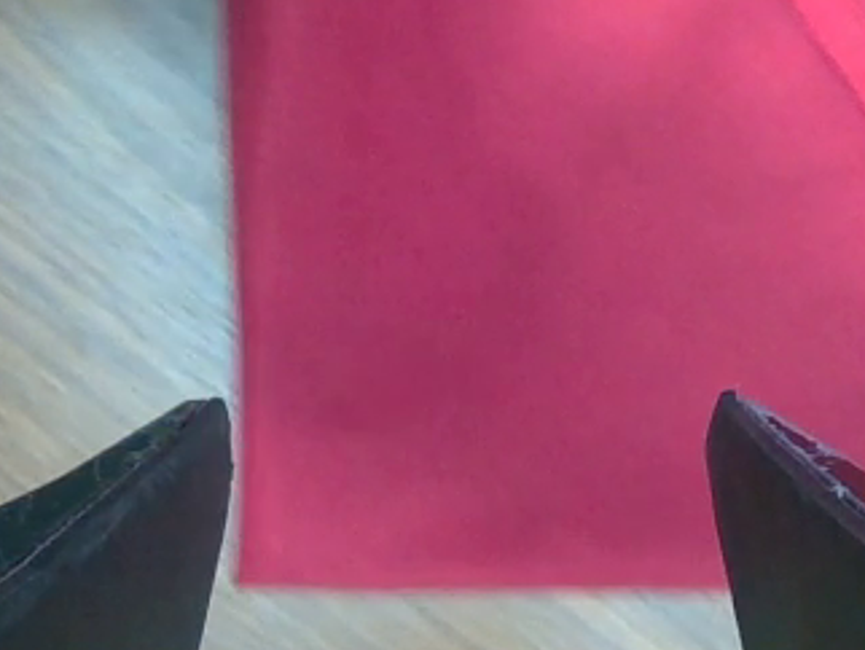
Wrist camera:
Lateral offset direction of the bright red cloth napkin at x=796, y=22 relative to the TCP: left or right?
Right
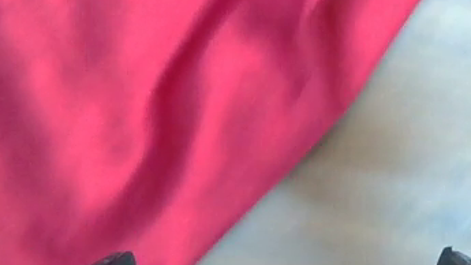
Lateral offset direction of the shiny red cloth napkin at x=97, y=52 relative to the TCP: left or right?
Left
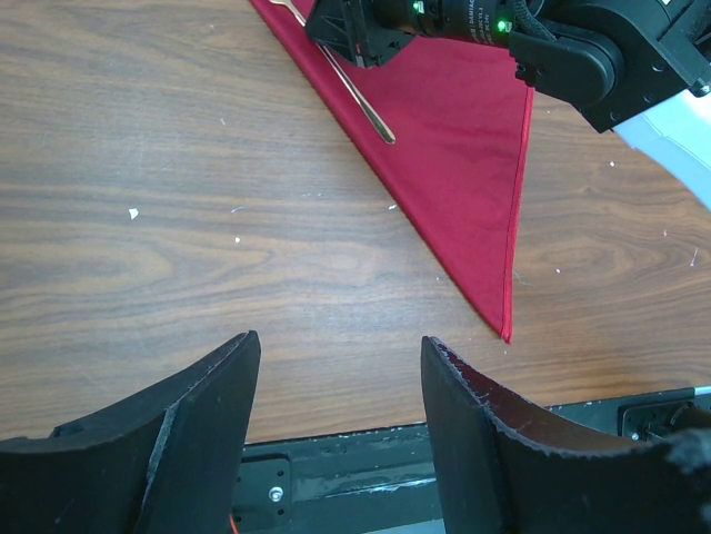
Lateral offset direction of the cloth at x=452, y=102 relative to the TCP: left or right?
Right
